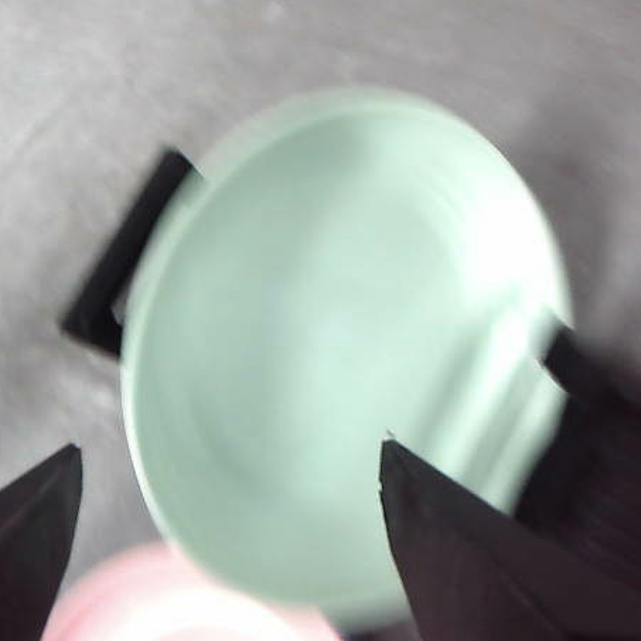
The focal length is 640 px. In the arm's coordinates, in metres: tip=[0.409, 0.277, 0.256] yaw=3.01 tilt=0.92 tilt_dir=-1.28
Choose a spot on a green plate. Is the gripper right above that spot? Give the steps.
Green plate: pixel (344, 341)
Going straight down, the gripper lands at: (446, 554)
Error right in the picture ≈ -0.016 m
Error up in the picture ≈ 0.078 m
Picture right, in the arm's axes = (cos(yaw), sin(yaw)) = (cos(3.01), sin(3.01)) = (-0.991, 0.131)
Picture up, in the arm's axes = (-sin(yaw), cos(yaw)) = (-0.131, -0.991)
Move = error right * picture right + error up * picture up = -0.016 * (-0.991, 0.131) + 0.078 * (-0.131, -0.991) = (0.006, -0.079) m
New position = tip + move = (0.409, 0.277) + (0.006, -0.079) = (0.415, 0.198) m
Length of the move = sqrt(0.006^2 + (-0.079)^2) = 0.079 m
Lined up (within 0.02 m)? 0.079 >= 0.02, so no
